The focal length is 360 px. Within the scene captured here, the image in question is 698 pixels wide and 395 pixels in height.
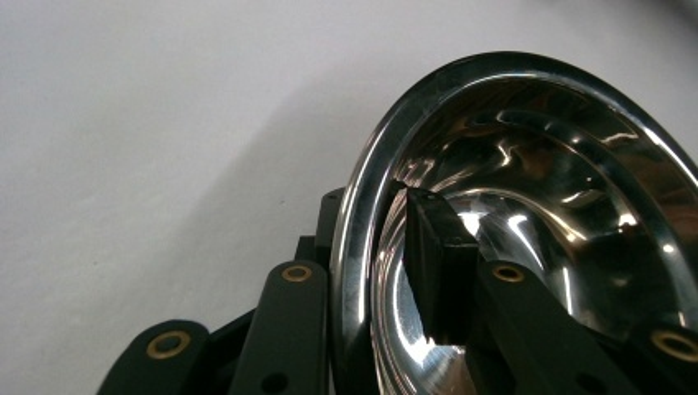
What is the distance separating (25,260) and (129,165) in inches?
1.29

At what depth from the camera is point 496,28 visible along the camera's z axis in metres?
0.173

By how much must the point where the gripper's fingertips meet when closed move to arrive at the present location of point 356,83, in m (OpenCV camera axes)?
(-0.007, -0.051, 0.022)

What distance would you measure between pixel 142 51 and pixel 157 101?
0.017 metres

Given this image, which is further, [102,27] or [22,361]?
[102,27]

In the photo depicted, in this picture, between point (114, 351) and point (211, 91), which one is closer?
point (114, 351)

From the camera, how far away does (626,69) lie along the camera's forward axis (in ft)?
0.669

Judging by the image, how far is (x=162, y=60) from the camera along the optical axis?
11.2 centimetres

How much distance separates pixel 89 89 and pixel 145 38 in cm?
2.4

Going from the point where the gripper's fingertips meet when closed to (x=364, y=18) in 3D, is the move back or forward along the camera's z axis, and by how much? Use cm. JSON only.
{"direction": "forward", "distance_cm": 3.2}

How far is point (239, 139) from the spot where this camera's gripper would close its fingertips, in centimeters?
5.2

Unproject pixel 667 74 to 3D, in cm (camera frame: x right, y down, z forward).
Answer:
(19.5, -7.5, 21.7)

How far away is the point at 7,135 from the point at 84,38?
3.5cm

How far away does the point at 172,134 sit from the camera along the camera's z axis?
0.350ft

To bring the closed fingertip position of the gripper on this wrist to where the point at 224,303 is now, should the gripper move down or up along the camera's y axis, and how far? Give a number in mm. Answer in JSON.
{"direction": "down", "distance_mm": 22}

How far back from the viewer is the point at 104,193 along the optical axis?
0.316 ft

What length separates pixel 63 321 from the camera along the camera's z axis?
0.086 metres

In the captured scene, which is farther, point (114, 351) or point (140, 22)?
point (140, 22)

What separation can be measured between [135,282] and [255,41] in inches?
3.41

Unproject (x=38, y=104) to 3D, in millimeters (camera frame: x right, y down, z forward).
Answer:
(-85, -25, 97)

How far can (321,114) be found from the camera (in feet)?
0.415

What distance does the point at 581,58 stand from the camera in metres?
0.192

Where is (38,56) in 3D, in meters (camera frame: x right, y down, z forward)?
(-0.088, -0.040, 0.100)

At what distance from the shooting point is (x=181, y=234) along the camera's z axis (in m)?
0.100

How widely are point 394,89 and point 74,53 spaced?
0.105 m
